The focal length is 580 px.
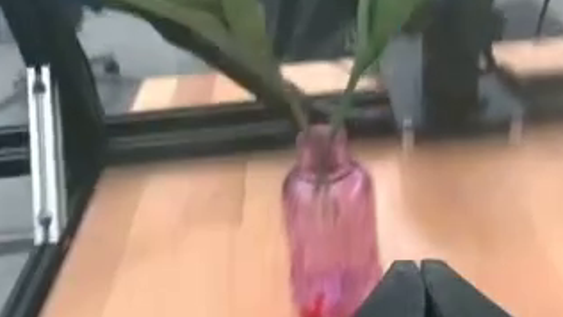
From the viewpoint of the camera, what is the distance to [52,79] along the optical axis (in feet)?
1.720

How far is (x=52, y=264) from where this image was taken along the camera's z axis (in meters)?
0.473

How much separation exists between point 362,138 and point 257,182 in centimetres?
11.5

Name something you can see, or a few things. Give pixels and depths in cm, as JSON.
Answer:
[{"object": "vase", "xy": [325, 232], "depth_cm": 36.0}]

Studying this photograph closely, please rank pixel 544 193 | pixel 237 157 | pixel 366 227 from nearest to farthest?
pixel 366 227
pixel 544 193
pixel 237 157

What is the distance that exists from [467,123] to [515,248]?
16.3 cm

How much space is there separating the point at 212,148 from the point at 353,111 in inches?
5.59

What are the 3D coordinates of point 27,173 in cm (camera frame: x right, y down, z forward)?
(-24.0, 1.6, 58.7)

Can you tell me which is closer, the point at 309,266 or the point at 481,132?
the point at 309,266

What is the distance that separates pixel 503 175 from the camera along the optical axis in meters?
0.490

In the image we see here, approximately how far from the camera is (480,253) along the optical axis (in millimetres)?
415

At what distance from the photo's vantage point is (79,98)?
1.795 ft

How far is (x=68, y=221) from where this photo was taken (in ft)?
1.669

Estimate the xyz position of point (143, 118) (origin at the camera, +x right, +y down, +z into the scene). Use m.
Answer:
(-0.137, -0.040, 0.611)

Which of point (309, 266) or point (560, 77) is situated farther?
point (560, 77)

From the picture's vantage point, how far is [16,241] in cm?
52.7

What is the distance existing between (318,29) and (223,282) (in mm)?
198

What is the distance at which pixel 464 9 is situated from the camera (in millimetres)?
493
